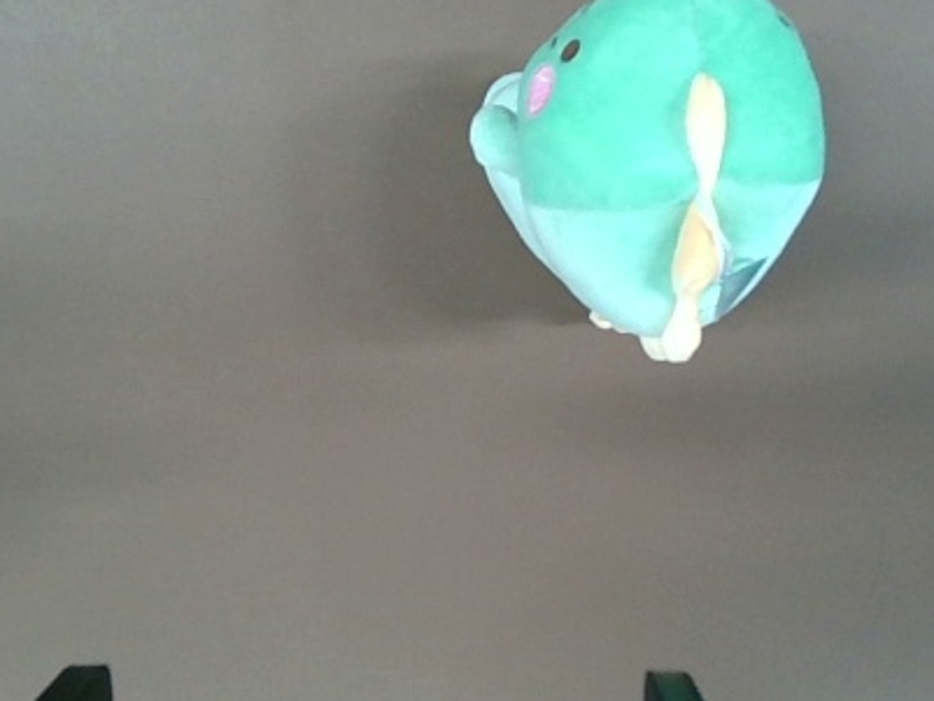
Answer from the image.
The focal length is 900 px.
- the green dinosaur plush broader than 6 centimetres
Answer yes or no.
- Yes.
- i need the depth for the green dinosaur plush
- About 27.9 centimetres.
